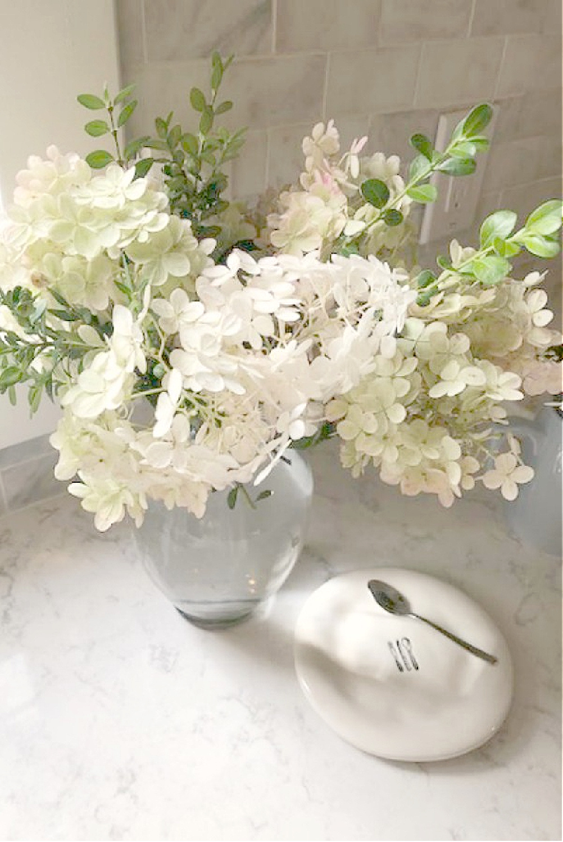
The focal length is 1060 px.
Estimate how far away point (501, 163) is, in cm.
96.5
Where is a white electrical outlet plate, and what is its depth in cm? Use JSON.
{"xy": [453, 188], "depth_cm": 92.4}
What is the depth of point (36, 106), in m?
0.656
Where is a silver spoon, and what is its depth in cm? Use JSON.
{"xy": [403, 609], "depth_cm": 71.8}
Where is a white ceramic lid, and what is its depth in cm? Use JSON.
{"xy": [401, 667], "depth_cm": 69.0}
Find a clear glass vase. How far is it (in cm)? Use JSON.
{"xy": [228, 547], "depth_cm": 66.2}
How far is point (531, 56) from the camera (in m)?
0.909
